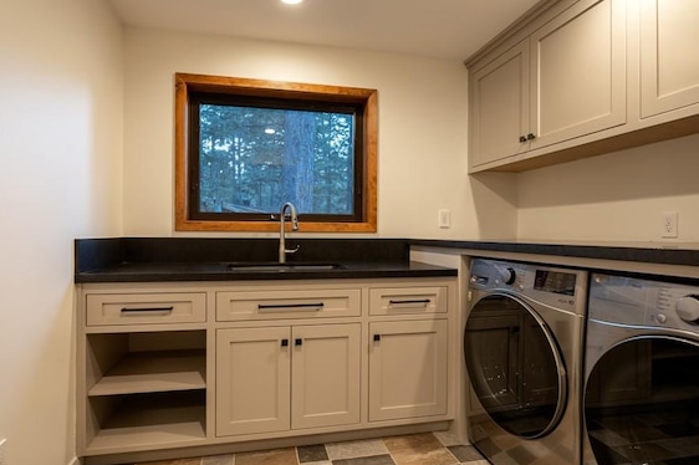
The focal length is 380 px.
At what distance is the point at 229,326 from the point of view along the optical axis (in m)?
1.65

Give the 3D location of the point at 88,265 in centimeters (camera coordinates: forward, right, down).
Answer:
(161, -112, 14)

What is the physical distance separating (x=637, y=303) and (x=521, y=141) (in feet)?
4.03

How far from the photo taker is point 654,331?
1.00 m

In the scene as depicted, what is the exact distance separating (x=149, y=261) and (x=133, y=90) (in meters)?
0.95

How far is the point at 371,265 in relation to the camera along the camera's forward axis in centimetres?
209

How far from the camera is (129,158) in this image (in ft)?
6.85

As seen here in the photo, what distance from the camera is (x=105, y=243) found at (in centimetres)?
179

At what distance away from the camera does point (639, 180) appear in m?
1.83

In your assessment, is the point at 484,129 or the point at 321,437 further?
the point at 484,129

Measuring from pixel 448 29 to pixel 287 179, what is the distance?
1255 millimetres

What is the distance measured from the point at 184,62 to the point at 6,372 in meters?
1.73

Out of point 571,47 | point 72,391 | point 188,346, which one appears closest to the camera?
point 72,391

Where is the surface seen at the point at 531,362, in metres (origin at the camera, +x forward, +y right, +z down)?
(1.43, 0.66, 0.47)

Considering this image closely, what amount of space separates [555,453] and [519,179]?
1741 millimetres

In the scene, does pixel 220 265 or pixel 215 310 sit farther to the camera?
pixel 220 265

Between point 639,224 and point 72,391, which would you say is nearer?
point 72,391

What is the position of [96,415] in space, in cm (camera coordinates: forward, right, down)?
(163, -109, 79)

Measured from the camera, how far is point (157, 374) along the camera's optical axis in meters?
1.74

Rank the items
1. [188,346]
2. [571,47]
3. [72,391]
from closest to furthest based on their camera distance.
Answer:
[72,391], [571,47], [188,346]

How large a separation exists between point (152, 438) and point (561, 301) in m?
1.71

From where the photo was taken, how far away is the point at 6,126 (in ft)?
3.49

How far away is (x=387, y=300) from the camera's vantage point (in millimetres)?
1830
